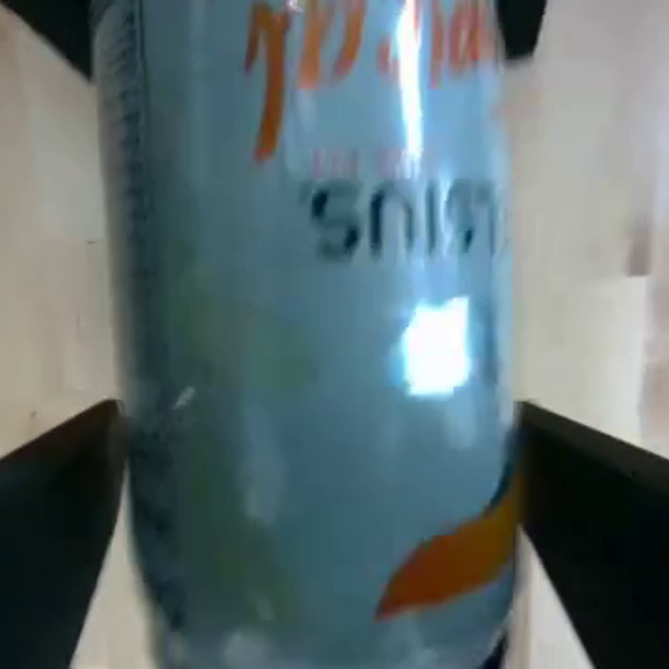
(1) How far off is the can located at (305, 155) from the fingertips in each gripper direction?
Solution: 0 inches left, 2 inches up and 1 inch back to reach the can located at (305, 155).
